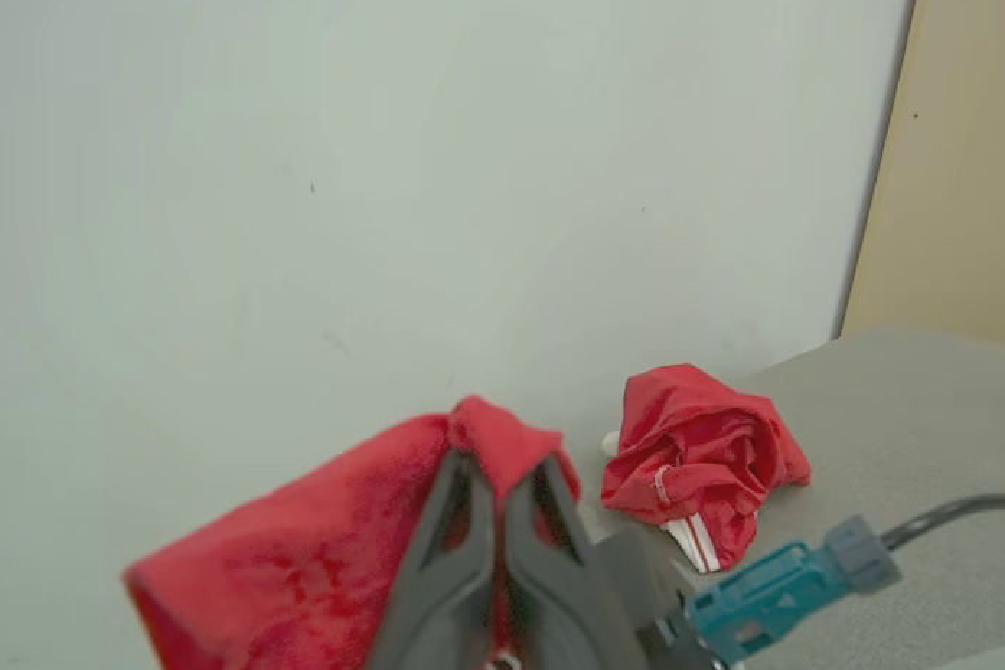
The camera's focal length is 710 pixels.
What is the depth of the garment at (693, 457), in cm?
61.6
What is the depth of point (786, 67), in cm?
122.2
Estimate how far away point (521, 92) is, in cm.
84.2
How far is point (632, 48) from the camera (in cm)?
94.5
